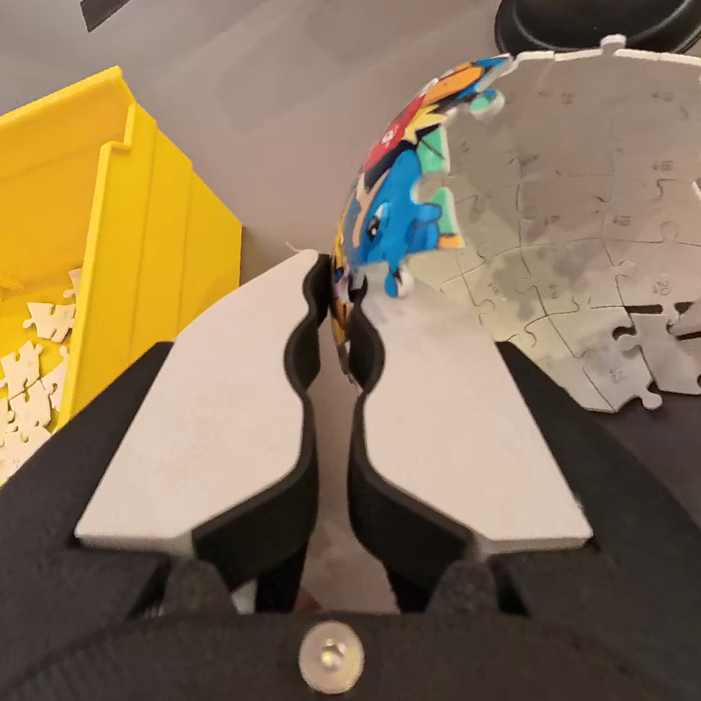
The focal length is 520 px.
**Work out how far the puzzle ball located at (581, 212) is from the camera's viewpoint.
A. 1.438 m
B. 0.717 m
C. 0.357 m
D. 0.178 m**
D. 0.178 m

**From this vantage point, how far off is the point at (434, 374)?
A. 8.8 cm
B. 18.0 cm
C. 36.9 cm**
A. 8.8 cm

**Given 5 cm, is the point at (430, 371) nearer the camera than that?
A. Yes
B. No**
B. No

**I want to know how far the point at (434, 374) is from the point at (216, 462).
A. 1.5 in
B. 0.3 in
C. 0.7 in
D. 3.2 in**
A. 1.5 in

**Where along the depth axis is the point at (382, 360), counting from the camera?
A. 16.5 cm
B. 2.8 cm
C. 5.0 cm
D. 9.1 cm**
D. 9.1 cm

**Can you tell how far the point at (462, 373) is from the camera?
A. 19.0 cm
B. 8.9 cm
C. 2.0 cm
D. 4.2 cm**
B. 8.9 cm

